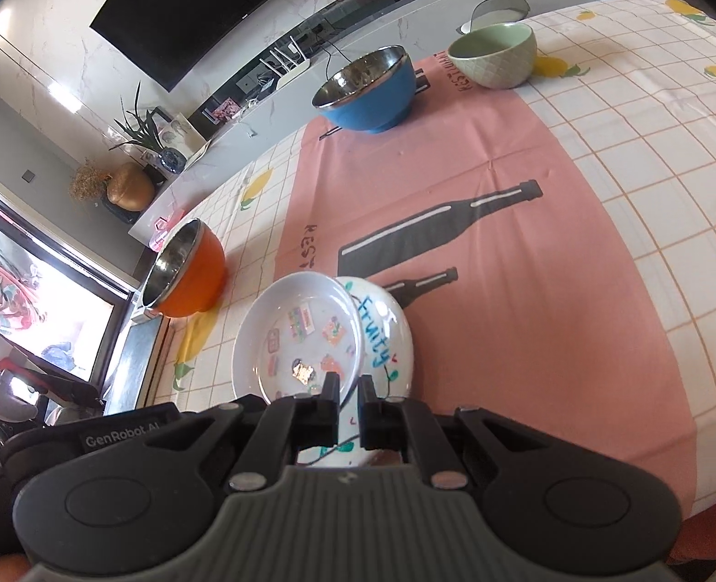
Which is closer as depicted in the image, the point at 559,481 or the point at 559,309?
the point at 559,481

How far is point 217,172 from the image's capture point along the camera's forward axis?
1.653 m

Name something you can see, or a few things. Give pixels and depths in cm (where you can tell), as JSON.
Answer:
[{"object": "pale green bowl", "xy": [496, 51]}, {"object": "blue bowl", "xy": [368, 98], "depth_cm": 30.4}, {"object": "orange bowl", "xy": [191, 280], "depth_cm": 32.9}, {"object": "small white sticker plate", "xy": [301, 334], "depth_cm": 19.2}, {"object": "larger hand-painted fruit plate", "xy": [387, 340], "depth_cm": 19.8}]

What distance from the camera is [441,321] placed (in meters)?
0.203

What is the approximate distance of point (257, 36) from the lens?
125.9 cm

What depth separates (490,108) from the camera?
11.00 inches

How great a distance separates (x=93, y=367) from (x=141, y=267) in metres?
0.829

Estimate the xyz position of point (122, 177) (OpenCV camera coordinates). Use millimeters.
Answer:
(-1470, -728, 1702)

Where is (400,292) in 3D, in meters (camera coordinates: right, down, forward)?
(0.029, 0.001, 0.234)

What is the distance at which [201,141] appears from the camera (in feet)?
5.441

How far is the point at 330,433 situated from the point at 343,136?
400 mm

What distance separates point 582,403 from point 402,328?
106 mm

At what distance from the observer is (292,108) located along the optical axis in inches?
54.24

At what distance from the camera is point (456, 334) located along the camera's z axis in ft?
0.635

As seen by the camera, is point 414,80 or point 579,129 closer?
point 579,129

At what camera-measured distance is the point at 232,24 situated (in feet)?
3.668

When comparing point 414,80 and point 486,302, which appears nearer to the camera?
point 486,302

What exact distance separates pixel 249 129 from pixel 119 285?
159.4 centimetres
